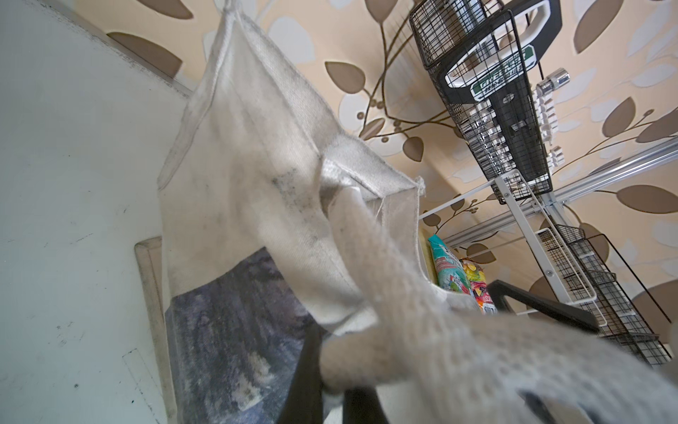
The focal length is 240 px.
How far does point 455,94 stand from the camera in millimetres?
323

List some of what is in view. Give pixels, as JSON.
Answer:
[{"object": "pale strap handle", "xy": [410, 330]}]

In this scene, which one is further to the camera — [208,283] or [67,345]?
[67,345]

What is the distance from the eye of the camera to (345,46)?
414mm

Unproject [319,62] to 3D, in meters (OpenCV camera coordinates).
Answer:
(-0.035, -0.255, 0.431)

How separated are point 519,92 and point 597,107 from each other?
1.295ft

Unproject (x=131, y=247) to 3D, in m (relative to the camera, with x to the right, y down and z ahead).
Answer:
(-0.244, 0.039, 0.278)

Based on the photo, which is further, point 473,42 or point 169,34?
point 169,34

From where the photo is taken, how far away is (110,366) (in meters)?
0.227

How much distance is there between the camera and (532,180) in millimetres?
440

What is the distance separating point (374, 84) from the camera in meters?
0.467

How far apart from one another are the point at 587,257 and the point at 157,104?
103.3cm

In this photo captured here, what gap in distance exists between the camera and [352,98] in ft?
1.593

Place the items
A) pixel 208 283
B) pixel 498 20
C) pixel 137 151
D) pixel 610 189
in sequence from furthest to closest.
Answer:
pixel 610 189 > pixel 137 151 > pixel 498 20 > pixel 208 283

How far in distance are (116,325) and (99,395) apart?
0.056 m

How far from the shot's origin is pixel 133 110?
1.150 ft

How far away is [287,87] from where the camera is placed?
0.115m

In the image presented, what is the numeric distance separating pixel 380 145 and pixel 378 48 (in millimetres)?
201
